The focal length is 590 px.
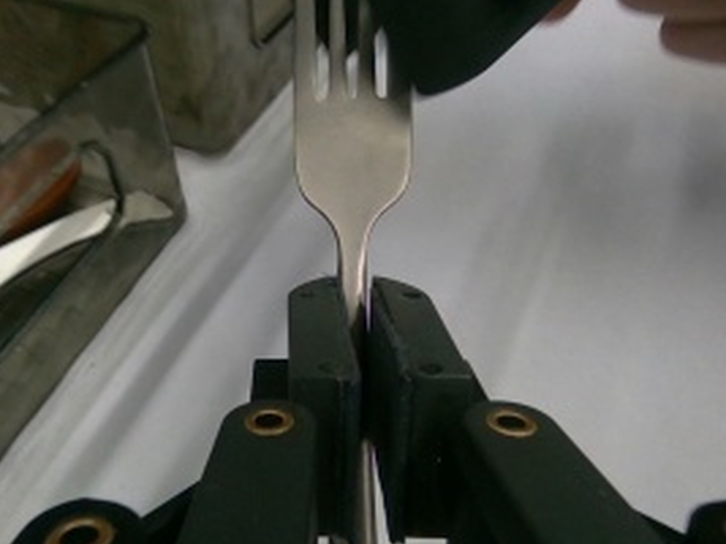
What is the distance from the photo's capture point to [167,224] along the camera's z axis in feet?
0.683

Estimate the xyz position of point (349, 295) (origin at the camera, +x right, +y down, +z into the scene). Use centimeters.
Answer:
(-0.3, 0.4, 10.6)

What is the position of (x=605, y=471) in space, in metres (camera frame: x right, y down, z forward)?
(0.068, 0.057, 0.172)

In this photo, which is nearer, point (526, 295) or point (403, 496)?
point (403, 496)

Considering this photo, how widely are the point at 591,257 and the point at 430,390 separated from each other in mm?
165

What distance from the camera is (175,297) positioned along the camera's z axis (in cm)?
20.0

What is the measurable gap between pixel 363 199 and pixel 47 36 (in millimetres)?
140

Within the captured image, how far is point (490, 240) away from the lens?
22.5 centimetres

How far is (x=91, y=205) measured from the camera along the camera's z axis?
0.203m

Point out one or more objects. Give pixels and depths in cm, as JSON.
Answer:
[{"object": "metal fork", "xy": [352, 140], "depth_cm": 12.1}]

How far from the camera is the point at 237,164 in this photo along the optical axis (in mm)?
243

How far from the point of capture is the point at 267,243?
218 mm

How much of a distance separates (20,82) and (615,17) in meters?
0.291

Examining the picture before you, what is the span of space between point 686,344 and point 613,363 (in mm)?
27

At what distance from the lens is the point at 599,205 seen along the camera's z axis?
0.784 ft

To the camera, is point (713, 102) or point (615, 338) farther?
point (713, 102)

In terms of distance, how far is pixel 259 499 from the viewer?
2.16 inches

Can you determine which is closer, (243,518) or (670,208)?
(243,518)
